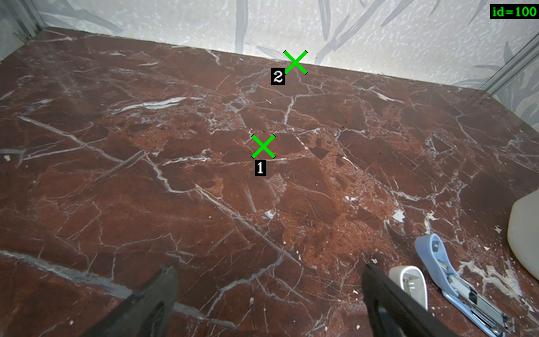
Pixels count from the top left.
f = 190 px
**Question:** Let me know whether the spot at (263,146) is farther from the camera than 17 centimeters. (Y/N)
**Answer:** Y

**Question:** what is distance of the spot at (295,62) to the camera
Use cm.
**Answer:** 45.0

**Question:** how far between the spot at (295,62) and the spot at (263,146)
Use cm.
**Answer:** 27.9

